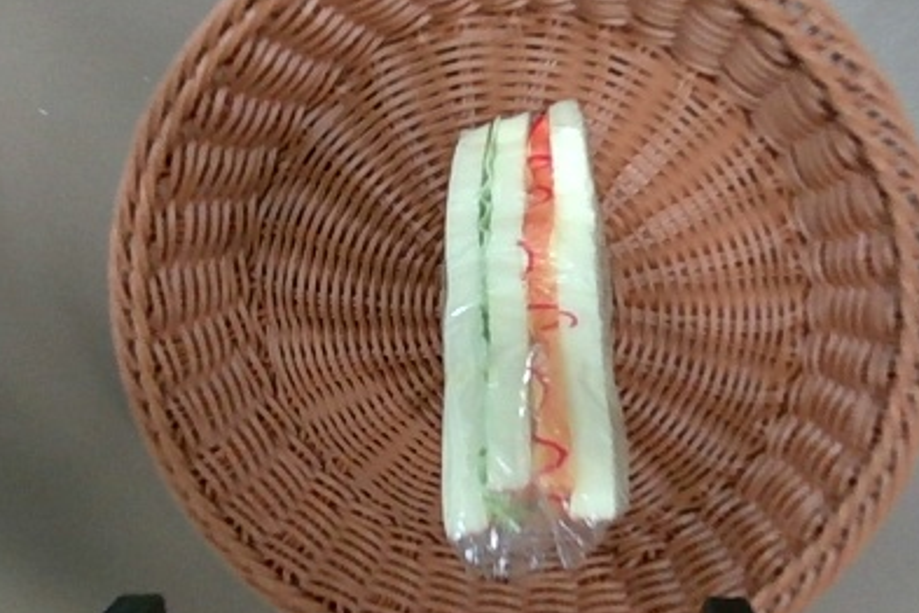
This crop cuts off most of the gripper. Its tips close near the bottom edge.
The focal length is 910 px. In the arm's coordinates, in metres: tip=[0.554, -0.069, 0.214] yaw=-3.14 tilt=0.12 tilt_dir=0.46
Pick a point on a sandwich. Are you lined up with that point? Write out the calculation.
Sandwich: at (529, 333)
Spot straight below the gripper: (502, 429)
Offset right in the image: about 0.006 m
Offset up in the image: about 0.024 m
Image right, in the arm's axes = (cos(yaw), sin(yaw)) = (cos(-3.14), sin(-3.14)) = (-1.000, -0.002)
Image up, in the arm's axes = (-sin(yaw), cos(yaw)) = (0.002, -1.000)
Move = offset right * image right + offset up * image up = 0.006 * (-1.000, -0.002) + 0.024 * (0.002, -1.000) = (-0.006, -0.024) m
Goal = tip + move = (0.554, -0.069) + (-0.006, -0.024) = (0.548, -0.093) m
Length of the move = sqrt((-0.006)^2 + (-0.024)^2) = 0.025 m
Lined up (within 0.02 m)? 0.025 >= 0.02, so no
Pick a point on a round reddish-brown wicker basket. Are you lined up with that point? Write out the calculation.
Round reddish-brown wicker basket: at (258, 237)
Spot straight below the gripper: (502, 429)
Offset right in the image: about -0.111 m
Offset up in the image: about 0.040 m
Image right, in the arm's axes = (cos(yaw), sin(yaw)) = (cos(-3.14), sin(-3.14)) = (-1.000, -0.002)
Image up, in the arm's axes = (-sin(yaw), cos(yaw)) = (0.002, -1.000)
Move = offset right * image right + offset up * image up = -0.111 * (-1.000, -0.002) + 0.040 * (0.002, -1.000) = (0.111, -0.040) m
Goal = tip + move = (0.554, -0.069) + (0.111, -0.040) = (0.665, -0.109) m
Length of the move = sqrt(0.111^2 + (-0.040)^2) = 0.118 m
Lined up (within 0.02 m)? 0.118 >= 0.02, so no
